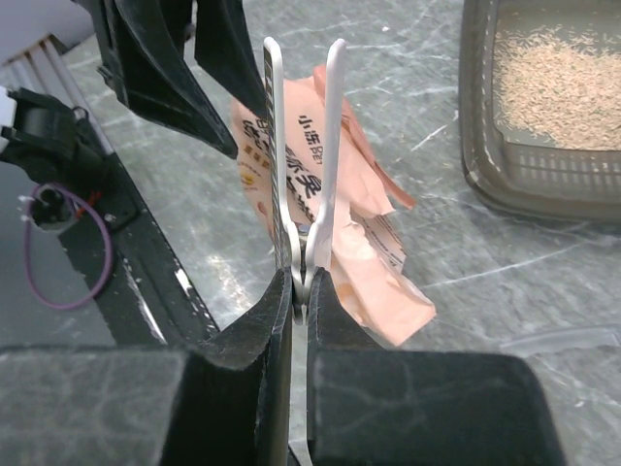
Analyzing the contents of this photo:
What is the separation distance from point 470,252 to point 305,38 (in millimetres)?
398

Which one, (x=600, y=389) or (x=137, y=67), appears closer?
(x=137, y=67)

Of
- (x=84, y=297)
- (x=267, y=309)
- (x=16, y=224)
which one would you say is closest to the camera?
(x=267, y=309)

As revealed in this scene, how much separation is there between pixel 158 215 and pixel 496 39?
53.1 centimetres

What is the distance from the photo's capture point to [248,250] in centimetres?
49.3

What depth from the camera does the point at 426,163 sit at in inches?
19.48

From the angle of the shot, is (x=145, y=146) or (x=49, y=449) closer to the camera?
(x=49, y=449)

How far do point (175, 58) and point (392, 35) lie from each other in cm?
43.6

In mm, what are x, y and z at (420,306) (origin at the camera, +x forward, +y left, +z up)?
(286, -77, -56)

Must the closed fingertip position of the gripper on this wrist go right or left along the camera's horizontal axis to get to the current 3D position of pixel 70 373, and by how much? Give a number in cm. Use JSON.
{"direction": "left", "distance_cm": 1.6}

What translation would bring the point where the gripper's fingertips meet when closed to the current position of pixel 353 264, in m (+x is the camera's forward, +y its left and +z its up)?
(0.146, -0.033, -0.007)

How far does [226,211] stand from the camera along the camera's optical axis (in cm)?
51.4

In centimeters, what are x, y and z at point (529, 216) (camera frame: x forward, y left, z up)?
(41.6, -23.3, 1.6)

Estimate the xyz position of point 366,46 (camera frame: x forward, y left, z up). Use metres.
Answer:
(0.561, -0.072, 0.273)

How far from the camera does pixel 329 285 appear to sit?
0.127 meters

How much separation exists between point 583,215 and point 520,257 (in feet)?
0.275

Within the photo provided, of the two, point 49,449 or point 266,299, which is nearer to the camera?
point 49,449

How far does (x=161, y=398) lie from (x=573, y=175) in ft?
1.505

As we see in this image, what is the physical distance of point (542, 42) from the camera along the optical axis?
0.517 metres

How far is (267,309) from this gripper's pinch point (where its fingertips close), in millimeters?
47

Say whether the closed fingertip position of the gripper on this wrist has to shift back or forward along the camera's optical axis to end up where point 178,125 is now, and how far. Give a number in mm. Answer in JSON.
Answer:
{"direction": "forward", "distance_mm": 119}

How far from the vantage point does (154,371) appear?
3.3cm

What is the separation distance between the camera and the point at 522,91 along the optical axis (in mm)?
497

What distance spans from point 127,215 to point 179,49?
334mm

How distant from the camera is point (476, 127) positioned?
1.369ft

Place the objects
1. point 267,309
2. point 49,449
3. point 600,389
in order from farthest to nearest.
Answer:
point 600,389 > point 267,309 > point 49,449

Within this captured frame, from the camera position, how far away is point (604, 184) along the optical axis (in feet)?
1.252
